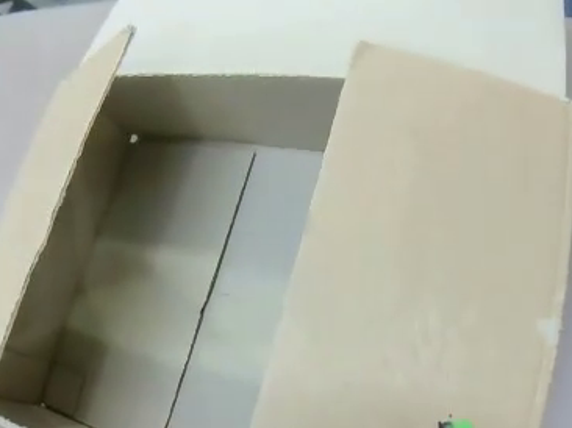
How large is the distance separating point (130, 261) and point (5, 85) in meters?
0.317

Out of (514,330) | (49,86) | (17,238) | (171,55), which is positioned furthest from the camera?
(49,86)

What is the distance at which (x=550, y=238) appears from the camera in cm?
24.3

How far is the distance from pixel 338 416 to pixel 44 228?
16.9 cm

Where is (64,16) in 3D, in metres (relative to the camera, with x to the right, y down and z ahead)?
(-0.254, -0.237, 0.601)

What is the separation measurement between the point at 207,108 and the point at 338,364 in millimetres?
239

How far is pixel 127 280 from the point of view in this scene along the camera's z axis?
428 mm

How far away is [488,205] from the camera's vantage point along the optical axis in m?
0.248

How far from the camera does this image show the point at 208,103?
1.293 ft

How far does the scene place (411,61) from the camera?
275 millimetres

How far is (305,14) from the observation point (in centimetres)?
35.8

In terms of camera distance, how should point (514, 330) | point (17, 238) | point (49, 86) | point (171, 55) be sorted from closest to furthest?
point (514, 330) < point (17, 238) < point (171, 55) < point (49, 86)

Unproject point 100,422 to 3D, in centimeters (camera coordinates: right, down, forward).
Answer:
(-13.9, 15.5, 38.7)

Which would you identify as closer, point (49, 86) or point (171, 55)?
point (171, 55)

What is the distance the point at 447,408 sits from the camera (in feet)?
0.717

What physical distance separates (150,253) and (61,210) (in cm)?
7.9

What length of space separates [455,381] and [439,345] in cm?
1.7

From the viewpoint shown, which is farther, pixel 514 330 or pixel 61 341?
pixel 61 341

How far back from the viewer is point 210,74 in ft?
1.171

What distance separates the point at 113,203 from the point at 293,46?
0.212m

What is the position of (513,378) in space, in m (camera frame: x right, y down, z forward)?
(0.099, 0.069, 0.222)

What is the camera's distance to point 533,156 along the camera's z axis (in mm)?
256

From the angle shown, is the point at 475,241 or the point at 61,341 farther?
the point at 61,341
